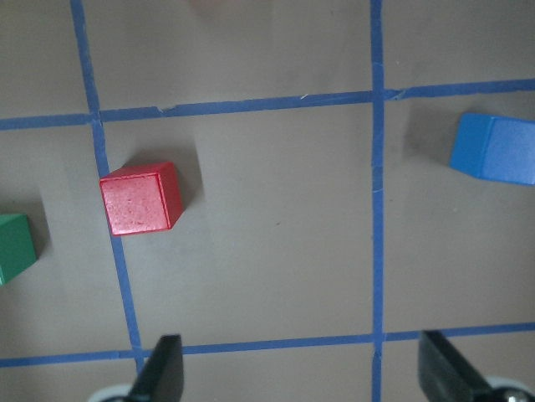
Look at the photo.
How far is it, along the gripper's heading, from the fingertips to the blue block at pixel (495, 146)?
5.6 inches

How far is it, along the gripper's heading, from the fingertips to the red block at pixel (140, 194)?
5.9 inches

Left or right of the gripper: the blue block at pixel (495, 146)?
right

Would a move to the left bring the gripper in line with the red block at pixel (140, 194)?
yes

